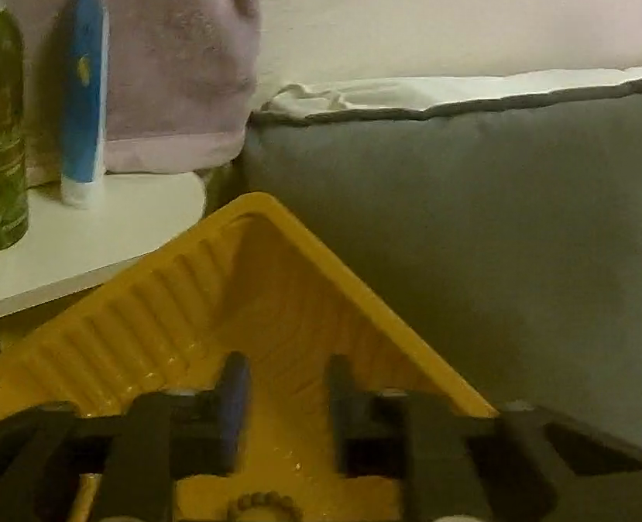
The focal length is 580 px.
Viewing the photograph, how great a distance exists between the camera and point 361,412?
105 millimetres

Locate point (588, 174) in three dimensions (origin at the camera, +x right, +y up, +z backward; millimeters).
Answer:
(162, 50, -322)

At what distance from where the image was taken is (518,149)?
34.5 cm

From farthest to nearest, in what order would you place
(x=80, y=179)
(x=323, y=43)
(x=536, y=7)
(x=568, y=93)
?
(x=536, y=7)
(x=323, y=43)
(x=568, y=93)
(x=80, y=179)

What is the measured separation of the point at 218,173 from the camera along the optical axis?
45.9 cm

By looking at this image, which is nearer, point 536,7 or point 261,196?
point 261,196

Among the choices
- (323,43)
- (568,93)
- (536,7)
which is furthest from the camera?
(536,7)

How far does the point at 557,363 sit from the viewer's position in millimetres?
344

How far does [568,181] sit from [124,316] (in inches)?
10.72

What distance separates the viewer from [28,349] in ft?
0.941

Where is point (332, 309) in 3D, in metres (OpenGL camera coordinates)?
(0.006, -0.027, -0.320)

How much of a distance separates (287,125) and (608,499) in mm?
394

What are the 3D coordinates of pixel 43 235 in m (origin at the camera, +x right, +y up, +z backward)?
(-0.159, 0.013, -0.309)

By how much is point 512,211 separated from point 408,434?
0.277 metres

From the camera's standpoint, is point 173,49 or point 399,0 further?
point 399,0

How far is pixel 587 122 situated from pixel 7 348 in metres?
0.369

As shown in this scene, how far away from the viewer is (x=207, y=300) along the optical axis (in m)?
0.353

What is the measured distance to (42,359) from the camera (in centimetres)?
29.4

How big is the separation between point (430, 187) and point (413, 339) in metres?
0.114

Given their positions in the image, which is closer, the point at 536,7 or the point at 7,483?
the point at 7,483

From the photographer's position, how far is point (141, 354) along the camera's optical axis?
338mm

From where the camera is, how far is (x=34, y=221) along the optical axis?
316 mm

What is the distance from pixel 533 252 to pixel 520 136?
0.074 m
